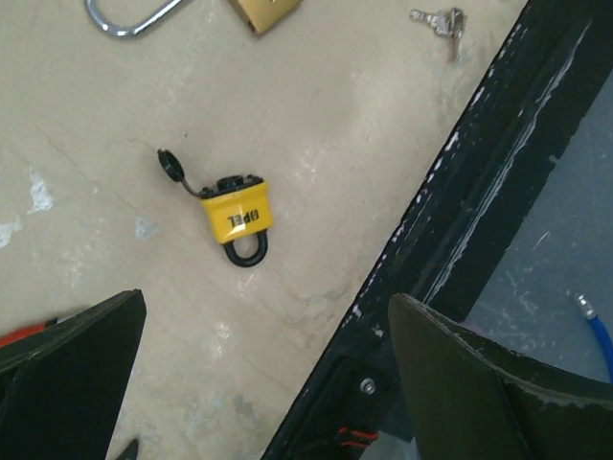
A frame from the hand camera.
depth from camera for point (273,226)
0.322m from the camera.
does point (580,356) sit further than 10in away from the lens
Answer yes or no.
yes
